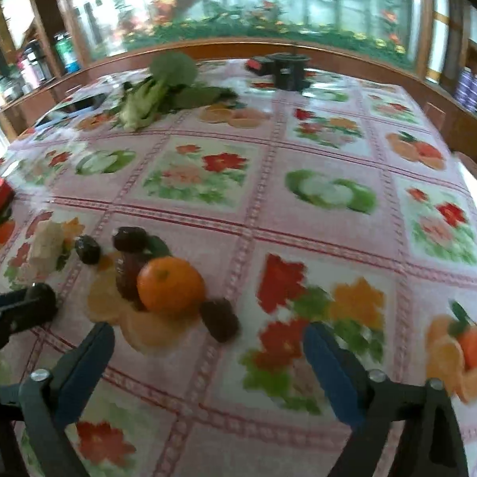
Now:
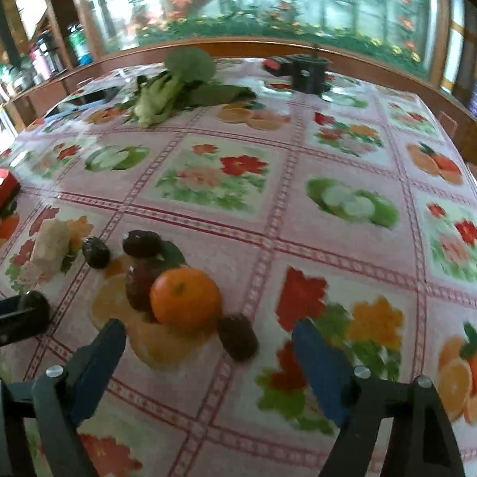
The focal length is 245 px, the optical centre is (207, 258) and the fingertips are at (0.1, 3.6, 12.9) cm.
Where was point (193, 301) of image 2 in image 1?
[177, 287]
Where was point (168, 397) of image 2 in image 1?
[158, 380]
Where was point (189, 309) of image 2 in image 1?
[173, 295]
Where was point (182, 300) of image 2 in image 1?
[166, 286]
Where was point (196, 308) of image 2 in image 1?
[180, 294]
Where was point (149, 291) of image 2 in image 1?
[136, 280]
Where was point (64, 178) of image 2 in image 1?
[56, 183]
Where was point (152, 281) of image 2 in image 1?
[139, 271]
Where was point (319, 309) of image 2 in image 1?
[299, 292]
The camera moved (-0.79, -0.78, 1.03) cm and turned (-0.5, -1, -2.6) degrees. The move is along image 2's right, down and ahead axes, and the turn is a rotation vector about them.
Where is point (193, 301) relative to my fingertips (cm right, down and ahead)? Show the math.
Same point in image 1: (177, 287)
Lens distortion: small
With the camera's turn undone = (177, 287) rotated by (0.5, 1, 2.6) degrees = (180, 283)
Parallax in y = 283 - 301 = -18 px
Pixels from centre = 283 - 258 = 25 px
Depth = (focal length * move down - pixels from centre * move ahead) / parallax = (245 * (-0.78) - 25 * 1.03) / (-18) = (-191.1 - 25.75) / (-18) = -216.85 / (-18) = 12.0 cm
Right of the camera = (x - centre x) * depth / focal length = (193 - 207) * 12.0 / 245 = -0.7 cm
Down from the camera = (y - centre y) * depth / focal length = (301 - 258) * 12.0 / 245 = 2.1 cm
From the fingertips = (right, down, depth) - fingertips = (-0.7, 2.1, 12.0) - (0.1, 3.6, 12.9) = (-0.8, -1.5, -0.9) cm
Between the fingers? maybe
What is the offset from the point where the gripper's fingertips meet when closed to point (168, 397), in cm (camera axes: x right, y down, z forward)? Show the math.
Same point in image 1: (158, 380)
Lens distortion: too large to triangulate
Estimated depth: about 11.6 cm
Right of the camera: about -2.1 cm
Down from the camera: about 7.5 cm
From the fingertips = (right, down, depth) - fingertips = (-2.1, 7.5, 11.6) - (0.1, 3.6, 12.9) = (-2.2, 3.9, -1.3) cm
Between the fingers? no
